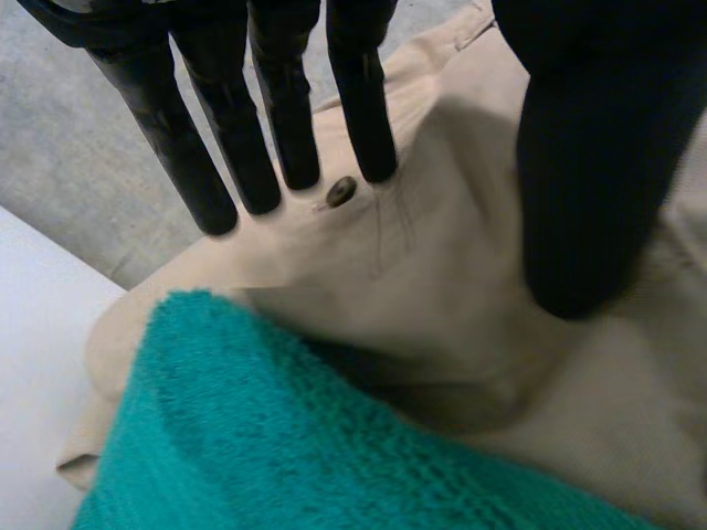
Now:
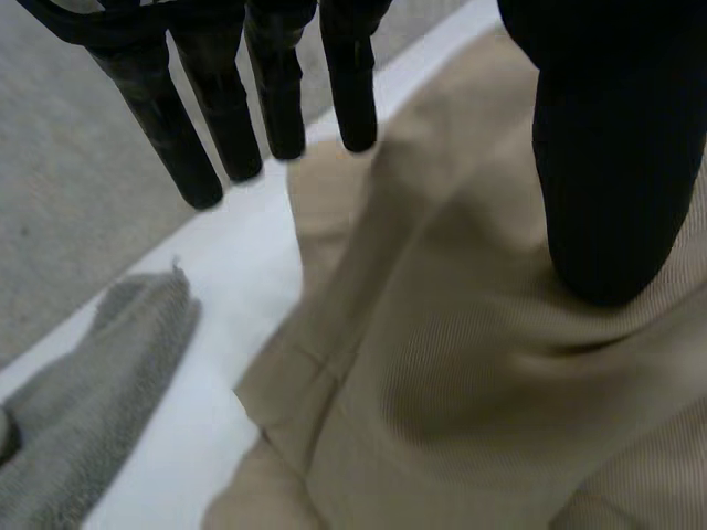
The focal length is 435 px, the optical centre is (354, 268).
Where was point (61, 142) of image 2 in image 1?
out of view
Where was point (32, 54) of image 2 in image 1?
out of view
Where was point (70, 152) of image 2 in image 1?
out of view
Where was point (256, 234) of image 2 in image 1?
out of view
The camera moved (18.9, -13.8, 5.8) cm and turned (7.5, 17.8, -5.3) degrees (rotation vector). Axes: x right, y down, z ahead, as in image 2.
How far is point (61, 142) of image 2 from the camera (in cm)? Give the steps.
In image 1: out of view, so can't triangulate
Estimated depth ~ 46.8 cm
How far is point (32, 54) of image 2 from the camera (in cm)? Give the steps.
In image 1: out of view, so can't triangulate
Estimated depth ~ 44.3 cm
